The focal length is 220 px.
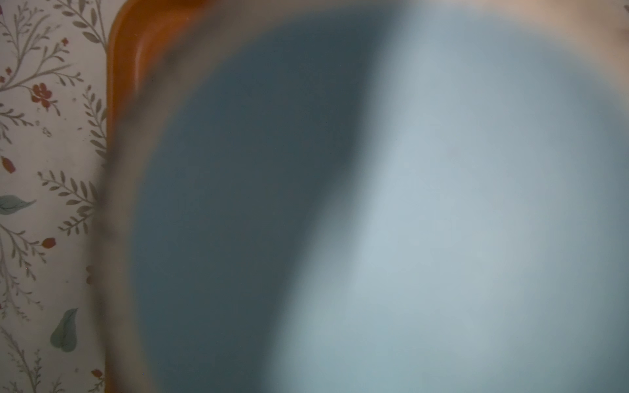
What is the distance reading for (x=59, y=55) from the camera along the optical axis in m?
0.13

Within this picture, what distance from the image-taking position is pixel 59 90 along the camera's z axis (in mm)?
130

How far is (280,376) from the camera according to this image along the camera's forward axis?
6.3 centimetres

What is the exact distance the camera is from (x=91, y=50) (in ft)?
0.41

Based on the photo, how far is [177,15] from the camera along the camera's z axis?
11.7cm

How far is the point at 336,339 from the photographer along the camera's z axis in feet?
0.25

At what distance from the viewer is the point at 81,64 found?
12.7cm

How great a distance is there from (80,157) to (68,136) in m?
0.01

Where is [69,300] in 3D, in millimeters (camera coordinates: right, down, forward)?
(-162, 64, 145)

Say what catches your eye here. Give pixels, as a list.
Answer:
- blurred blue mug (442, 204)

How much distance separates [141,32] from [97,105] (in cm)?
4.9

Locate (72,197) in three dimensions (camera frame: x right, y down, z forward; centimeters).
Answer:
(-15.1, 0.1, 13.7)

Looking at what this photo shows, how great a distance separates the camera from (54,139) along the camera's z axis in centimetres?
13.3

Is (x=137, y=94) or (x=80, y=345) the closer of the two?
(x=137, y=94)

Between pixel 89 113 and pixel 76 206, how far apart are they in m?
0.06

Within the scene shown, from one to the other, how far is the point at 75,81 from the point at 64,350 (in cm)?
16.5

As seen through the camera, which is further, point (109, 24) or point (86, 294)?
point (86, 294)
